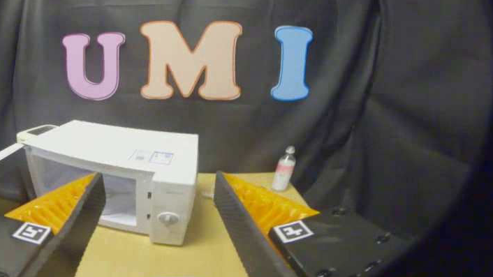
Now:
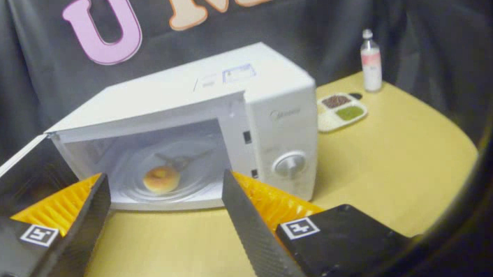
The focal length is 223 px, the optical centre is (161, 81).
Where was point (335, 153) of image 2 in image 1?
[214, 222]
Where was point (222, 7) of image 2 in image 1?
[186, 93]
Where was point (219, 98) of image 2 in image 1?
[140, 170]
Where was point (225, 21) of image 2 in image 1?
[184, 103]
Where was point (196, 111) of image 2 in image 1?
[124, 171]
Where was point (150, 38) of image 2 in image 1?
[121, 93]
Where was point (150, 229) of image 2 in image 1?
hidden
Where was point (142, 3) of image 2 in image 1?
[128, 63]
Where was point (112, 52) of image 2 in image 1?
[89, 90]
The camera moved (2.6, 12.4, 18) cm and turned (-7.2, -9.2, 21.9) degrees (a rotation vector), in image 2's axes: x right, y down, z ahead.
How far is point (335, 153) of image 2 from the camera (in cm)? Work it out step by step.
In image 1: (214, 222)
Lens distortion: too large to triangulate
Depth ≈ 32.9 cm
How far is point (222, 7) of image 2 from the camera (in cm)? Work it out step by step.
In image 1: (186, 93)
Lens distortion: too large to triangulate
Depth ≈ 61.4 cm
